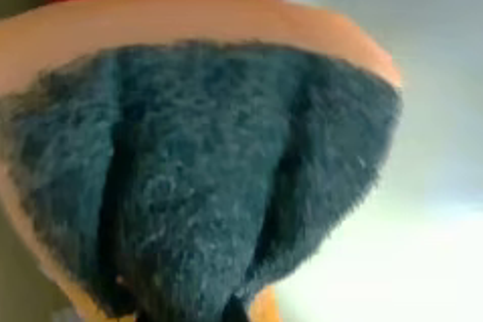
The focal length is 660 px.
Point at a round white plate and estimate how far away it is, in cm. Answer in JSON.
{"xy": [469, 304], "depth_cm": 24.9}
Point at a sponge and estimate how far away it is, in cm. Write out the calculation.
Location: (190, 148)
Opposite edges: (59, 68), (305, 257)
Size in pixels = sqrt((305 - 59)^2 + (257 - 68)^2) = 310 px
Physical size ≈ 4.4 cm
Depth = focal length * physical size / size in pixels = 660 * 4.4 / 310 = 9.4 cm
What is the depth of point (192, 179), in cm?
8.9
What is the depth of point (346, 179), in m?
0.100
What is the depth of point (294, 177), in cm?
9.6
